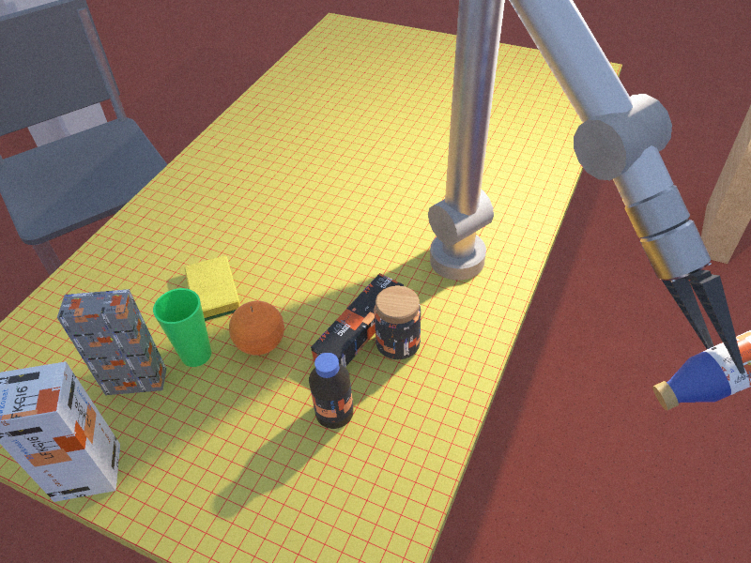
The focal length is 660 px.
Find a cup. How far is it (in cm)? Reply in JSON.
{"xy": [186, 330], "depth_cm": 90.8}
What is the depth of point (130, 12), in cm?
364.3
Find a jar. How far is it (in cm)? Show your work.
Position in the image: (397, 322)
Opposite edges: (397, 286), (397, 358)
Apparent span = 358 - 286 = 72 px
Real span: about 10.8 cm
Distance from the camera = focal length * real span / apparent span = 660 * 10.8 / 72 = 99.0 cm
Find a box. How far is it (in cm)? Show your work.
Position in the image: (113, 341)
Opposite edges: (82, 357), (146, 327)
Apparent span = sqrt((146 - 82)^2 + (357 - 327)^2) = 71 px
Real span: about 9.4 cm
Distance from the camera = focal length * real span / apparent span = 660 * 9.4 / 71 = 87.4 cm
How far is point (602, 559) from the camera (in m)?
1.561
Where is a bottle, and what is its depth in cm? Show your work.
Position in the image: (330, 391)
Opposite edges: (311, 393), (350, 388)
Apparent span = sqrt((350 - 311)^2 + (393 - 388)^2) = 39 px
Real span: about 5.1 cm
Distance from the camera = focal length * real span / apparent span = 660 * 5.1 / 39 = 86.3 cm
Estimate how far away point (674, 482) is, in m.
1.683
